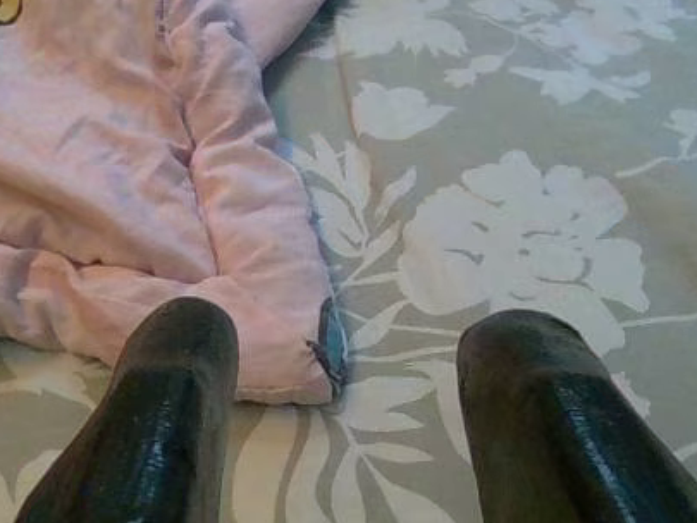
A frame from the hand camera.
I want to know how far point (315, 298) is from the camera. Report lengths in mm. 273 mm
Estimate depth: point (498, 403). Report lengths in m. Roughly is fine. 0.09 m
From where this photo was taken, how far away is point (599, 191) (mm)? 331 mm
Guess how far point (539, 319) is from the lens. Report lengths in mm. 100 mm
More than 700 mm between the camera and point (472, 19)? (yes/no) no
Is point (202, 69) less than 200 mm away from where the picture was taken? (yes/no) no
